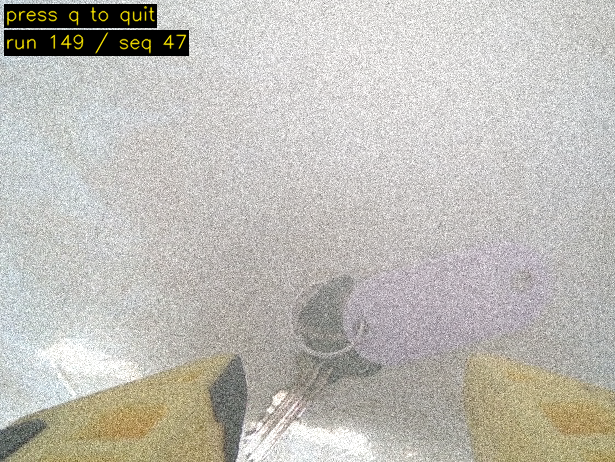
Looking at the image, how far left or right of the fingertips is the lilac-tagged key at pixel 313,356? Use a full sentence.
Compared with the fingertips, the lilac-tagged key at pixel 313,356 sits off to the side by 0.4 in left.

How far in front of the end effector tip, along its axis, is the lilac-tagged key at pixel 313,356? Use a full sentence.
The approach-axis offset between the TCP and the lilac-tagged key at pixel 313,356 is 0.4 in.

